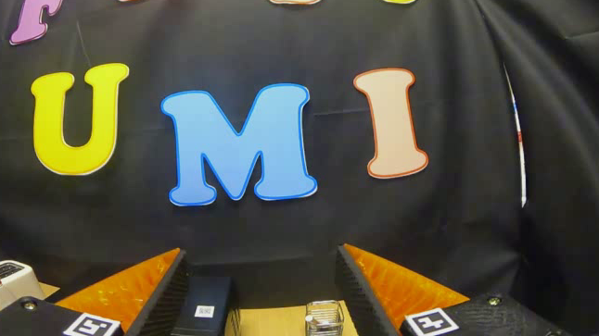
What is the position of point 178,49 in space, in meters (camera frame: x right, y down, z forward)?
(-0.326, -0.361, 0.694)

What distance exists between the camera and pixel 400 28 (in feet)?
2.651

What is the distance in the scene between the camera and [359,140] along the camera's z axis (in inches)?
30.45

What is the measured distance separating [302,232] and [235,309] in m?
0.277

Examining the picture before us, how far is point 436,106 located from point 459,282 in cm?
63.7

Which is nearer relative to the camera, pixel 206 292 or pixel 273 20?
pixel 206 292

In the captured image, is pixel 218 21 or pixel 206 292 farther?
pixel 218 21

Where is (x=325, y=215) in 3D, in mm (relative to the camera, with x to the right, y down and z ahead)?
(70, 139, 757)

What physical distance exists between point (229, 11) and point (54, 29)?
604 millimetres

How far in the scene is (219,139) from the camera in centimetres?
70.8

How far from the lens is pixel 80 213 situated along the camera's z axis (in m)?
0.636

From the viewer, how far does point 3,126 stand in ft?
1.797

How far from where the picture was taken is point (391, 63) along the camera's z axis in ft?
2.610

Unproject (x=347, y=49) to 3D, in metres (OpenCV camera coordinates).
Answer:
(0.147, -0.381, 0.781)

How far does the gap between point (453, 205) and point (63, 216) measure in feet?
3.674

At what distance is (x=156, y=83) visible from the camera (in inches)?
26.79

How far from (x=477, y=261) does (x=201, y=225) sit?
85.2 centimetres

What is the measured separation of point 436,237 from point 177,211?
0.743m

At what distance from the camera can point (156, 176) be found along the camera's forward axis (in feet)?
2.247

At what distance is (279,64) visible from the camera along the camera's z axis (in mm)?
749

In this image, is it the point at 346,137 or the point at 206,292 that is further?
the point at 346,137
